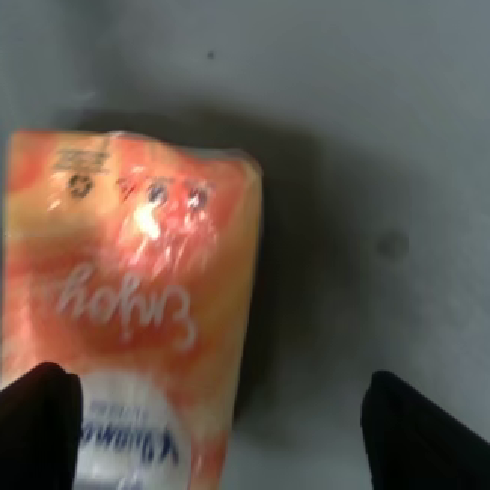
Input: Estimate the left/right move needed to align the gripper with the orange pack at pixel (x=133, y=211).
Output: left by 1.6 cm
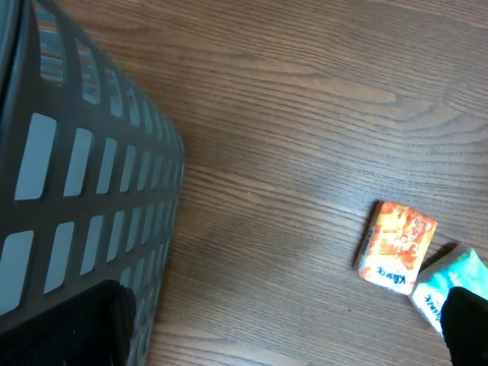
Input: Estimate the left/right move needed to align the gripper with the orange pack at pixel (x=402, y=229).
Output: right by 10.8 cm
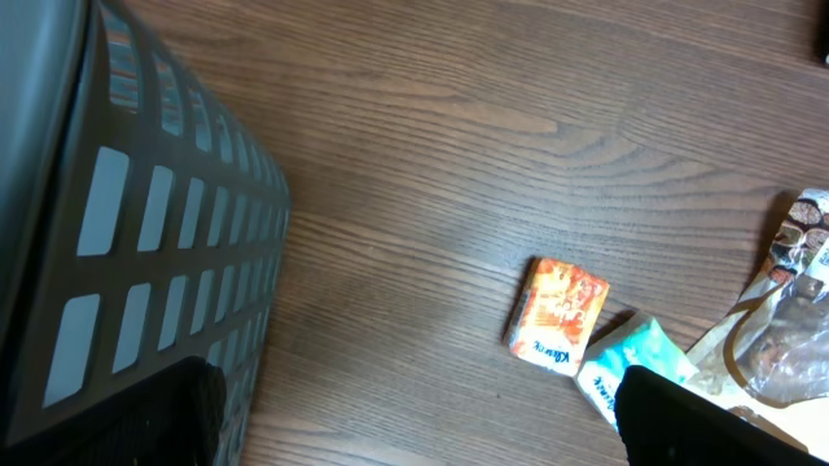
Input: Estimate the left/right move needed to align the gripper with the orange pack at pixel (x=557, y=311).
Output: right by 10.3 cm
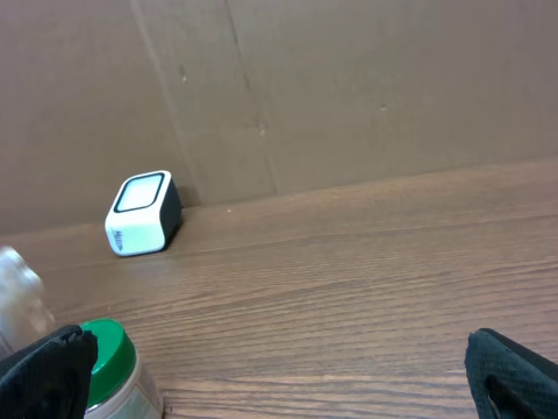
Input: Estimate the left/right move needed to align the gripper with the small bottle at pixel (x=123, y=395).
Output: left by 11.2 cm
